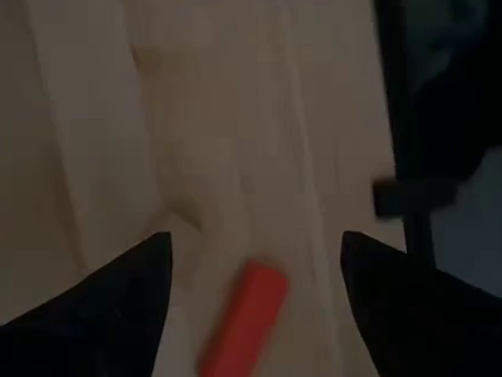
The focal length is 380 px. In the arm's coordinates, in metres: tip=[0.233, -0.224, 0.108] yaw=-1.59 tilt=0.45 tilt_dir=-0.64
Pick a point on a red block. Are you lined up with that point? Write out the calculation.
Red block: at (243, 312)
Spot straight below the gripper: (187, 219)
Error right in the image ≈ 0.033 m
Error up in the image ≈ -0.056 m
Image right, in the arm's axes = (cos(yaw), sin(yaw)) = (cos(-1.59), sin(-1.59)) = (-0.019, -1.000)
Image up, in the arm's axes = (-sin(yaw), cos(yaw)) = (1.000, -0.019)
Move = error right · image right + error up · image up = 0.033 · (-0.019, -1.000) + (-0.056) · (1.000, -0.019) = (-0.057, -0.032) m
New position = tip + move = (0.233, -0.224) + (-0.057, -0.032) = (0.176, -0.256) m
Distance to move = √((-0.057)² + (-0.032)²) = 0.065 m
Lined up (within 0.02 m)? 0.065 ≥ 0.02, so no
